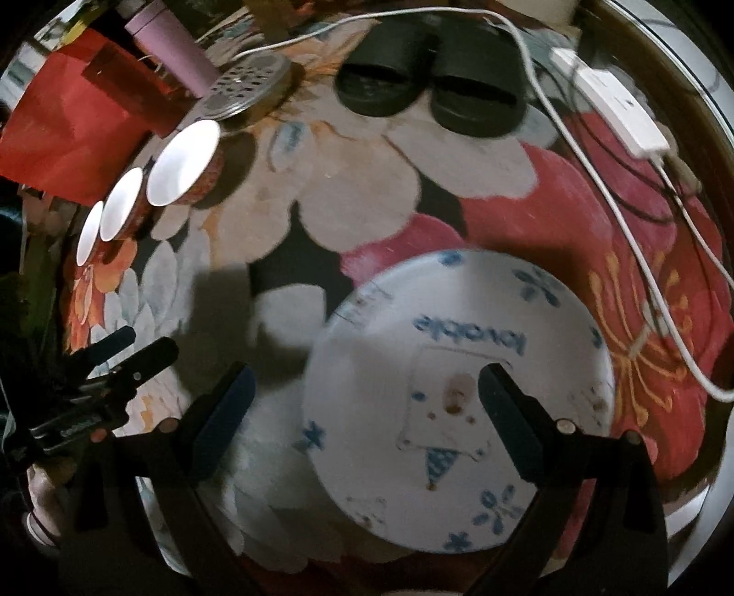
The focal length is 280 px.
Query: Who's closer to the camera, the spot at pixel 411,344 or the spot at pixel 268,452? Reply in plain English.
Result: The spot at pixel 411,344 is in front.
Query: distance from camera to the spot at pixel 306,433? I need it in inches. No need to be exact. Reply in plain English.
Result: 6 inches from the camera.
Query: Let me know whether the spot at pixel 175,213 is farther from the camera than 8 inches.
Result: Yes
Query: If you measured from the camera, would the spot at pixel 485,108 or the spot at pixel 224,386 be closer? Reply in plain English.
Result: The spot at pixel 224,386 is nearer the lens.
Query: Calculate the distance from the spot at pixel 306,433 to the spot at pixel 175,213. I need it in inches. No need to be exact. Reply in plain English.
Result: About 12 inches, straight-line.
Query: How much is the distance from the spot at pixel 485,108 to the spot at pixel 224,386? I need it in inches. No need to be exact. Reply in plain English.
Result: About 11 inches, straight-line.
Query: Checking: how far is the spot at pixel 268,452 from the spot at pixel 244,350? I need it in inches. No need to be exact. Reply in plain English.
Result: My estimate is 4 inches.
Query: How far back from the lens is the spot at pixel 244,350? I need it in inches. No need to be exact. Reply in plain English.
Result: It's 9 inches away.
